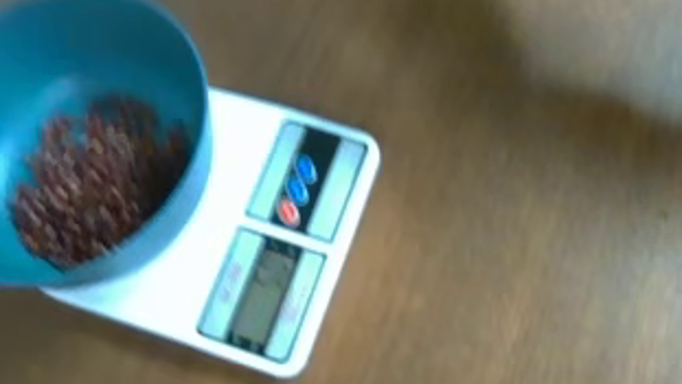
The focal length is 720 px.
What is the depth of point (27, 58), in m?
0.41
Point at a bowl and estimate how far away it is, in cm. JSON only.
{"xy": [77, 44], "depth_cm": 41.1}
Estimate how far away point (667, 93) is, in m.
0.43
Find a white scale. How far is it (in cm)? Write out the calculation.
Position in the image: (229, 292)
Opposite edges: (173, 339), (257, 101)
Apparent size = √((257 - 173)² + (339 - 101)²) = 252 px
True size ≈ 15.3 cm
Distance from the camera = focal length × true size / apparent size = 720 × 15.3 / 252 = 43.7 cm
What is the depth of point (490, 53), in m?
0.46
